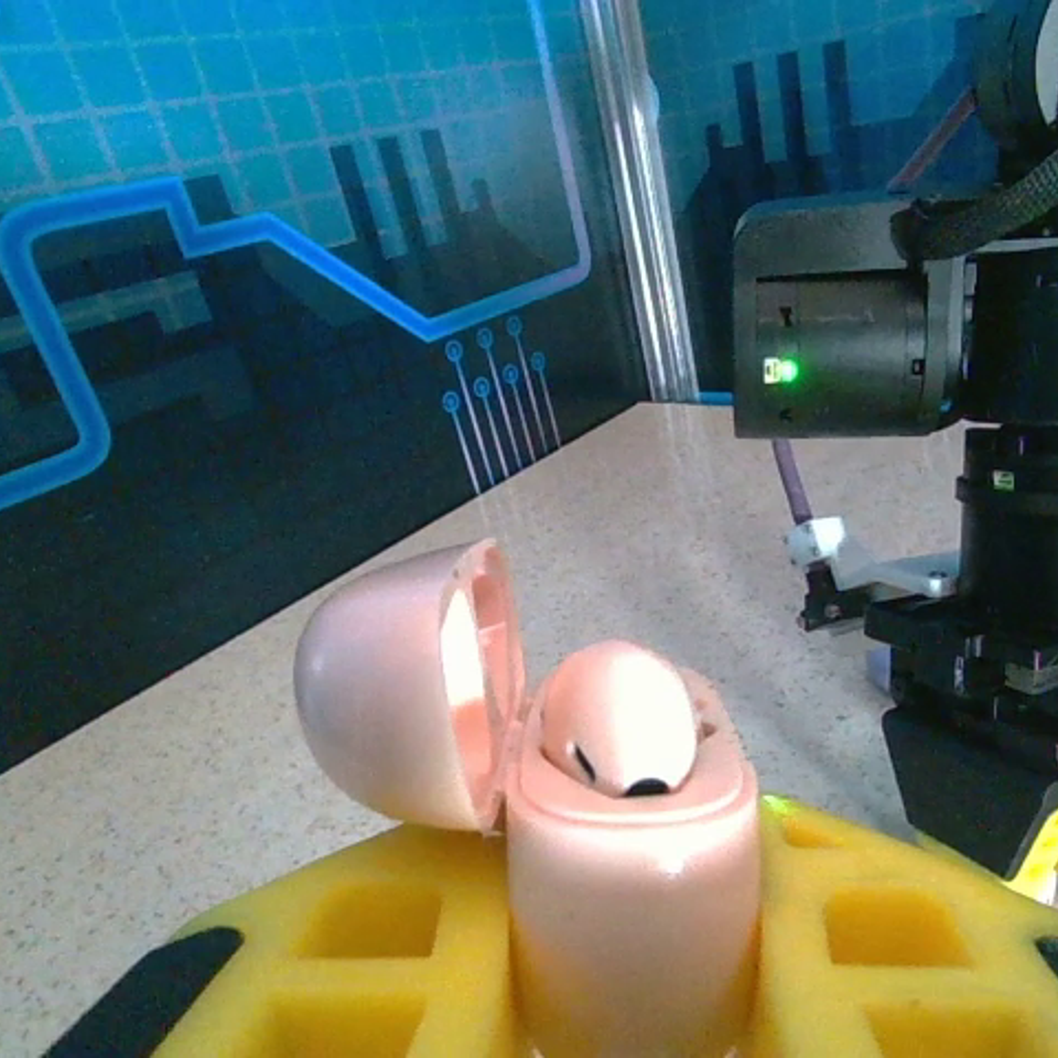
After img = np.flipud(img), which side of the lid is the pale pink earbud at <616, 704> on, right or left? right
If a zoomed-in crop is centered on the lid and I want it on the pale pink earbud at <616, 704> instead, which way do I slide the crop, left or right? right
